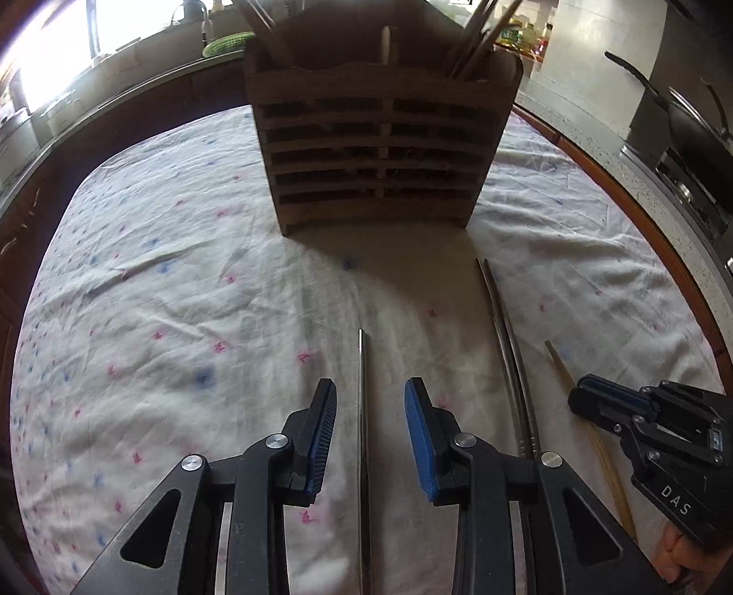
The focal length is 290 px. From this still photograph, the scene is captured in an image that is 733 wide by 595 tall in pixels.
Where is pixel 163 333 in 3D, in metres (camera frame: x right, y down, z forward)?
(-0.135, 0.022, 0.157)

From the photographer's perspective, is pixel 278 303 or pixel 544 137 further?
pixel 544 137

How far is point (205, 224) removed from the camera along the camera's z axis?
21.5cm

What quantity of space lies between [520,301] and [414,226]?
0.324 ft

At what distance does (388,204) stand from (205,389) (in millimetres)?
172

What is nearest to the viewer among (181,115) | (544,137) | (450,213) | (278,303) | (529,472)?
(529,472)

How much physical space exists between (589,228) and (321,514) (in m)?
0.36

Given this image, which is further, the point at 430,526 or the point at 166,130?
the point at 166,130

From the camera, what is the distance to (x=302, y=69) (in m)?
0.11

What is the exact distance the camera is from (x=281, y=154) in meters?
0.16

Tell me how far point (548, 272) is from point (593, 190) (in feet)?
0.81

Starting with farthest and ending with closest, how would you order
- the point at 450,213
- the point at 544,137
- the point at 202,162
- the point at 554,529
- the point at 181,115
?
the point at 181,115 > the point at 544,137 > the point at 202,162 > the point at 450,213 > the point at 554,529

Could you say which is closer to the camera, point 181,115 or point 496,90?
point 496,90

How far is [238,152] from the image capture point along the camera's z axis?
28.2 cm

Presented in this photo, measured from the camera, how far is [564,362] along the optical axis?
0.16m

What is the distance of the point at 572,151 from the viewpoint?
37.0 cm

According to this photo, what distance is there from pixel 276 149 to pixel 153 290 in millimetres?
137

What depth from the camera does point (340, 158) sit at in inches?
6.49

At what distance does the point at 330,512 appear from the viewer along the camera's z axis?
0.363 feet

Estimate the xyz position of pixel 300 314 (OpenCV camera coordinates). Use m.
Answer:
(-0.040, 0.010, 0.172)

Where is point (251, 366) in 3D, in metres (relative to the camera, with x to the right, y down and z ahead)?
(-0.065, 0.038, 0.151)

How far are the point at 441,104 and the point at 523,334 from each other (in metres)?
0.15

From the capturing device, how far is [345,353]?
0.523ft
